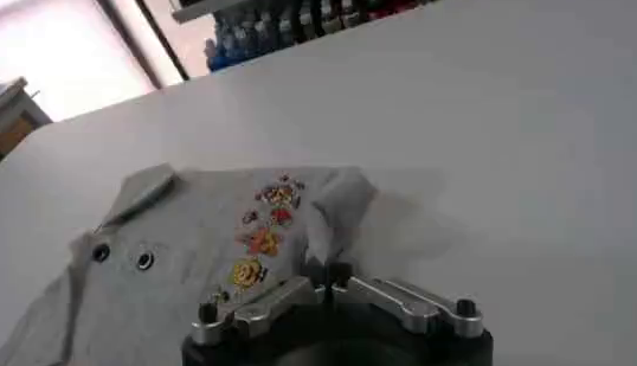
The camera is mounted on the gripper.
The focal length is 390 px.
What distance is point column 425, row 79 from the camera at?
36.6 cm from the camera.
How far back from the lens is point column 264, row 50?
It's roughly 133.4 cm from the lens.
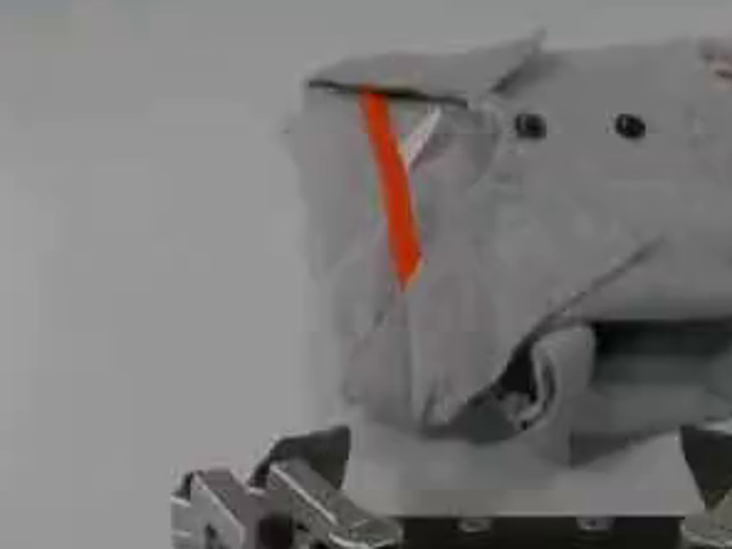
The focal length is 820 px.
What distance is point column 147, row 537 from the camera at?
24.2 cm from the camera.
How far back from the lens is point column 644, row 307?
It's roughly 25.3 cm from the lens.
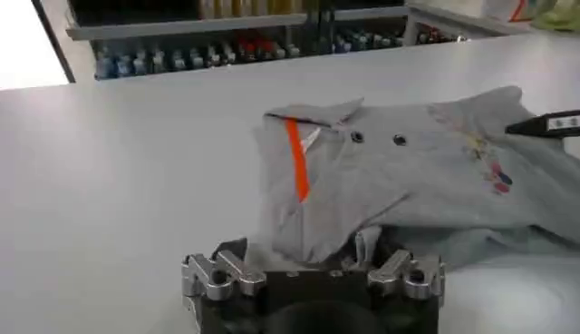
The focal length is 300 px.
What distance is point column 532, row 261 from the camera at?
22.3 cm from the camera.
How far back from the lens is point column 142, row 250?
It's roughly 22.7 cm from the lens.
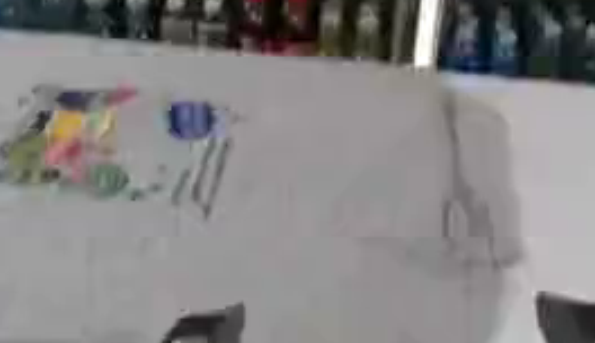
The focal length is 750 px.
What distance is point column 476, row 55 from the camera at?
139.0 cm from the camera.
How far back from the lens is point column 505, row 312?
It's roughly 36.8 cm from the lens.
